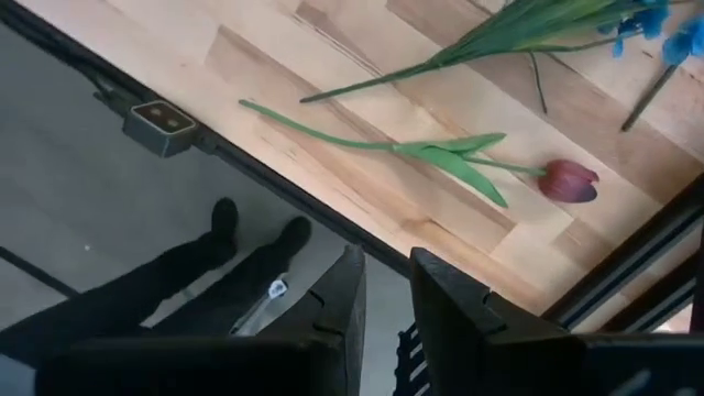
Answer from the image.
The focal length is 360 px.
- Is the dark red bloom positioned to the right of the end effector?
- yes
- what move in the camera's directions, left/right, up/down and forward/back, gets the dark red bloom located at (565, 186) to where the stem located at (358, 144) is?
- 173 millimetres left, 41 millimetres up, 46 millimetres forward
